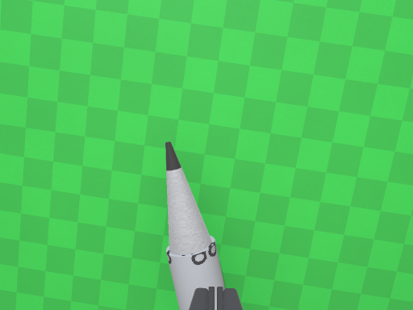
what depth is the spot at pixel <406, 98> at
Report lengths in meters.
0.11 m
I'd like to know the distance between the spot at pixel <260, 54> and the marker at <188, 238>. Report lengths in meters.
0.06 m
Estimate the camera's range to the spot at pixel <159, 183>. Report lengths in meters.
0.12 m
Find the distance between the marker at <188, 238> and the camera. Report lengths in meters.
0.11 m
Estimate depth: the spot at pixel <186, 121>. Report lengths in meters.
0.12 m
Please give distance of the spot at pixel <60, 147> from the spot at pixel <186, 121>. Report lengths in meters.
0.04 m
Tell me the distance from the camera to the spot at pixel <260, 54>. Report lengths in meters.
0.11 m
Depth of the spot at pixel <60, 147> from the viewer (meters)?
0.12 m
